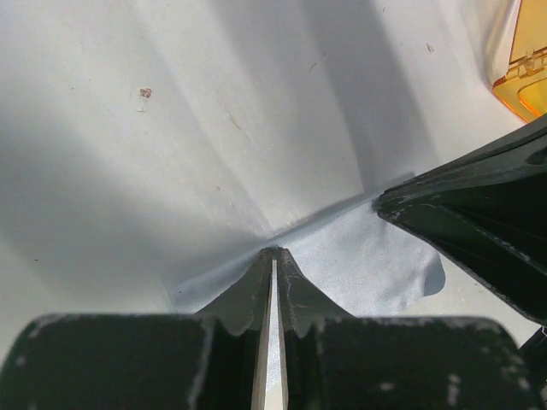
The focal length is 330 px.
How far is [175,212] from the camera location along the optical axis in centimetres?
13.7

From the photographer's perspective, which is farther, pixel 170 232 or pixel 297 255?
pixel 297 255

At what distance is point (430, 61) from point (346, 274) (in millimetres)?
120

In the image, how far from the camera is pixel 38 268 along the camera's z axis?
12.2cm

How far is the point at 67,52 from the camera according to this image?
11.8cm

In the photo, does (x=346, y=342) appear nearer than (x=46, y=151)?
Yes

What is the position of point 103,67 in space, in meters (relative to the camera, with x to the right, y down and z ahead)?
(-0.064, -0.052, 0.122)

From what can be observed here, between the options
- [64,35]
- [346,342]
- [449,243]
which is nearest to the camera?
[346,342]

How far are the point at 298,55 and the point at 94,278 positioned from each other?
0.415ft

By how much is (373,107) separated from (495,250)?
0.277 feet

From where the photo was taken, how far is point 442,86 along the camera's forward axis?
0.178 meters

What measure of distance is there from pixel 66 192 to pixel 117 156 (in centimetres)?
2.2

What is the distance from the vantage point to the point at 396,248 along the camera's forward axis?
17.8cm

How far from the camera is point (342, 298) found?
17.0 cm

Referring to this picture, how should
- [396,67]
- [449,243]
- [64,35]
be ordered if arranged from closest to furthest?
[64,35]
[449,243]
[396,67]

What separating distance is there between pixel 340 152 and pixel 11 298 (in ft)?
0.479

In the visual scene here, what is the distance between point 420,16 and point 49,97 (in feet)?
0.568

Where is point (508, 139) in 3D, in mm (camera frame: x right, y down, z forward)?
(86, -25, 122)

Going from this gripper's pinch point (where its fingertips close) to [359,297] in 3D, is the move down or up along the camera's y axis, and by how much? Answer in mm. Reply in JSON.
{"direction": "down", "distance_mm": 29}

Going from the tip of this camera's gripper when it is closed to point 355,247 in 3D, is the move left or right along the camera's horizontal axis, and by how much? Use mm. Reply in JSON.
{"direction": "right", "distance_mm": 42}

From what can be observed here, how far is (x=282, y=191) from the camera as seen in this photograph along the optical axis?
0.152 metres

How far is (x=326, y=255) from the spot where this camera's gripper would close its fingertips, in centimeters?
3.1

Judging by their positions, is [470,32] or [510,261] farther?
[470,32]

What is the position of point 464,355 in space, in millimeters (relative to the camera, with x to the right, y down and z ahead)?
(18, 14, 32)

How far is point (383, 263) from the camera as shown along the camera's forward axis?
176 millimetres

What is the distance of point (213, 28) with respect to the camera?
0.134m

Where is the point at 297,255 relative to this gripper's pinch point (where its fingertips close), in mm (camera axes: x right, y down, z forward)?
(12, 5, 9)
